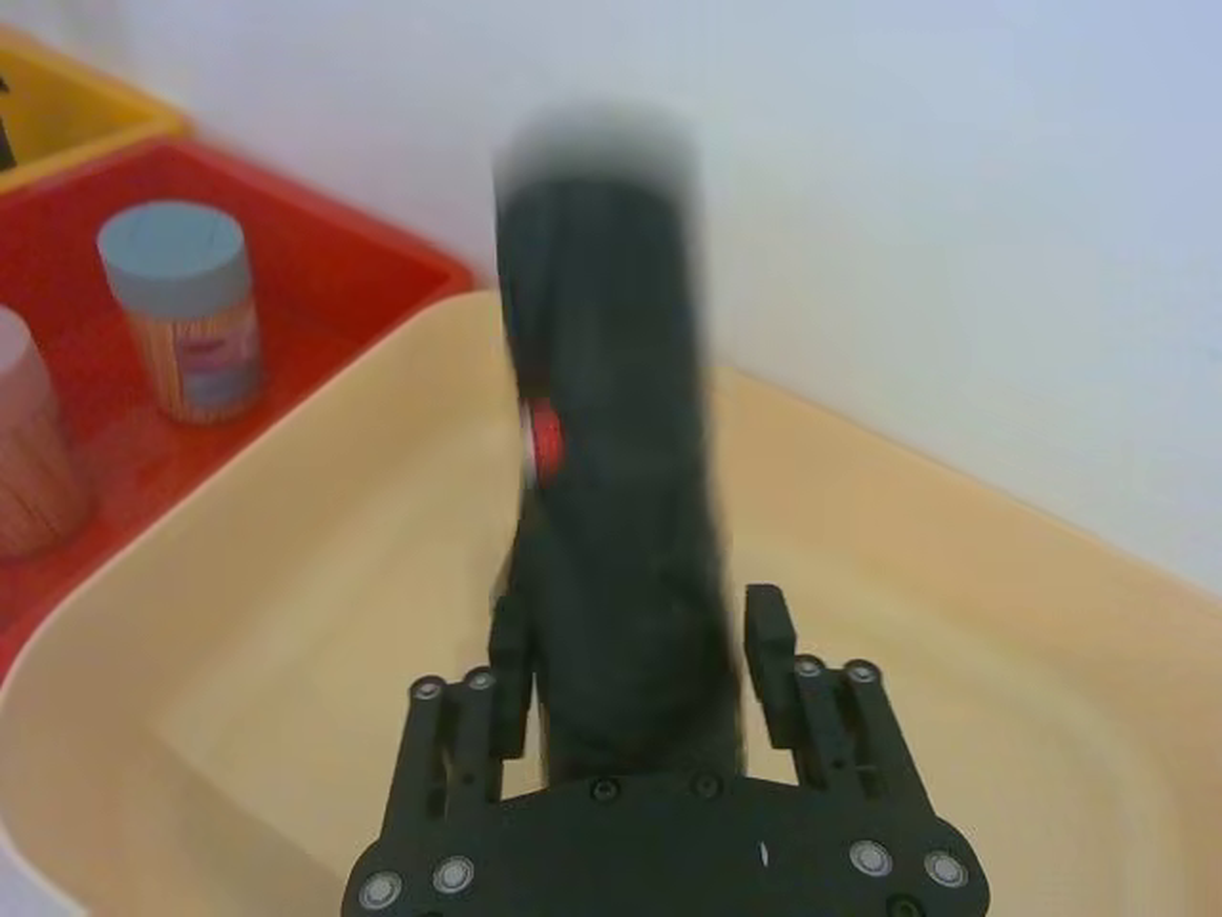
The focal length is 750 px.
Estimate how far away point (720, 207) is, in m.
0.28
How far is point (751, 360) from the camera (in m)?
0.31
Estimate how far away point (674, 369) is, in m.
0.16
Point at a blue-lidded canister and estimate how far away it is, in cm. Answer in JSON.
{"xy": [176, 258], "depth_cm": 27.4}
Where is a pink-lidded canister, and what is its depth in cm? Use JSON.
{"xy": [44, 488], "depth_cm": 25.5}
